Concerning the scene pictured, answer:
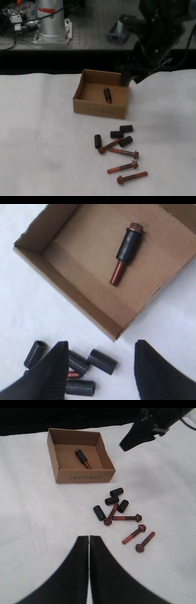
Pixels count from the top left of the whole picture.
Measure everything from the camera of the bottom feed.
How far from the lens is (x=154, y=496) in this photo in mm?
564

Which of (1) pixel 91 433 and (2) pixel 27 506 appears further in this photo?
(1) pixel 91 433

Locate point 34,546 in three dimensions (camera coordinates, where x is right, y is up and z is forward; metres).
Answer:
(-0.123, -0.078, 0.391)

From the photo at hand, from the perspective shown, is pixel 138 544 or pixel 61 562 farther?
pixel 138 544

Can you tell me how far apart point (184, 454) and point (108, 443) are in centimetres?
28.4

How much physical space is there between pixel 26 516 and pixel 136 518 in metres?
0.250

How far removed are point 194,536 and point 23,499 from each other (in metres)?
0.426

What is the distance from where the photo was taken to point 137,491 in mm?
556

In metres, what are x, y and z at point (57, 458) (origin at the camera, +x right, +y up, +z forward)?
(-0.107, 0.128, 0.530)

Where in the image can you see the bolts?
(127, 517)

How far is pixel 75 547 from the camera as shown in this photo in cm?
10.0

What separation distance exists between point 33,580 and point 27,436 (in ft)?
1.239

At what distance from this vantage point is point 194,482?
2.133 ft

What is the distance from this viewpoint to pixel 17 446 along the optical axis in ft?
1.673

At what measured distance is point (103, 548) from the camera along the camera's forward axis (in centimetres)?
9.9

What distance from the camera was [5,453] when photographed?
48.6 centimetres

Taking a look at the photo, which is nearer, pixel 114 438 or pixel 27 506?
pixel 27 506

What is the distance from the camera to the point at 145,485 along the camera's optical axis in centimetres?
57.6
